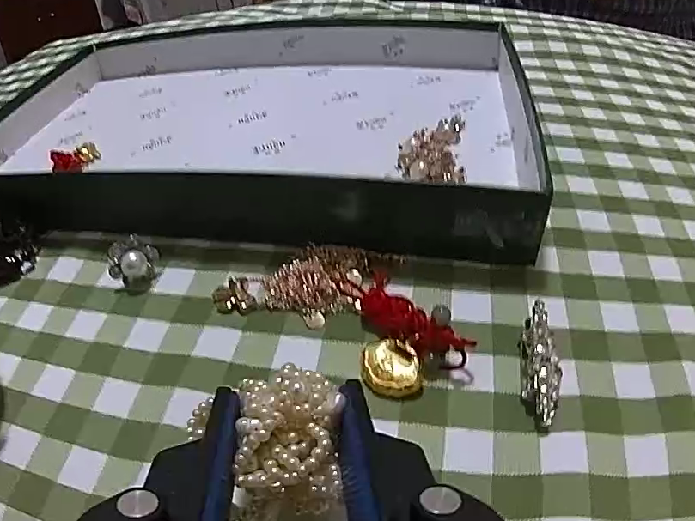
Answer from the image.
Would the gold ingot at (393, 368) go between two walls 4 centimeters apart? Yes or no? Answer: yes
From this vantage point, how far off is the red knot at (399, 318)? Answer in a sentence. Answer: The red knot at (399, 318) sits 17 centimeters from the camera.
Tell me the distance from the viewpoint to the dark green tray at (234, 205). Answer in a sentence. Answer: The dark green tray at (234, 205) has a depth from the camera of 21 centimeters.
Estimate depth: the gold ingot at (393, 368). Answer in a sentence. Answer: The distance between the lens and the gold ingot at (393, 368) is 16 centimeters.
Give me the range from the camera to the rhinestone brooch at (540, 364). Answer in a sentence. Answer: The rhinestone brooch at (540, 364) lies at roughly 15 centimeters from the camera.
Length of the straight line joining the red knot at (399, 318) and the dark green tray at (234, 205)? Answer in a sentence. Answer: A string stretched from the red knot at (399, 318) to the dark green tray at (234, 205) would measure 8 centimeters.
